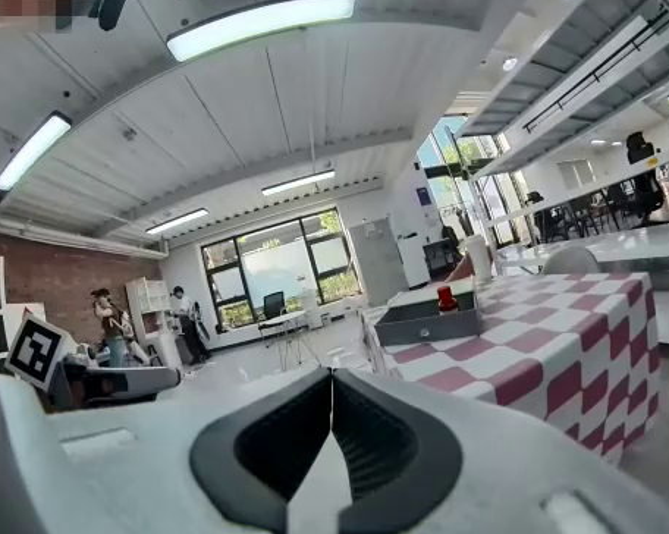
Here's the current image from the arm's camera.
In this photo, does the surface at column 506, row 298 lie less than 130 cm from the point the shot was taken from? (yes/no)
Yes

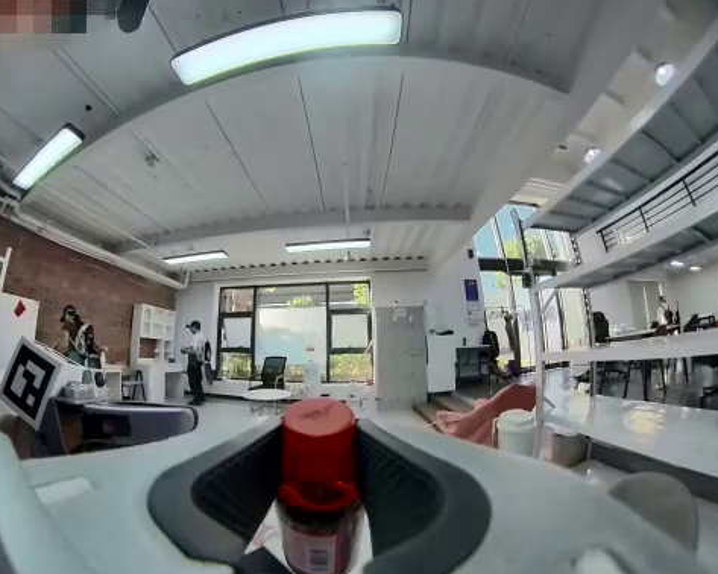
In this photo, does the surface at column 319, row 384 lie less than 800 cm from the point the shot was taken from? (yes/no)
Yes

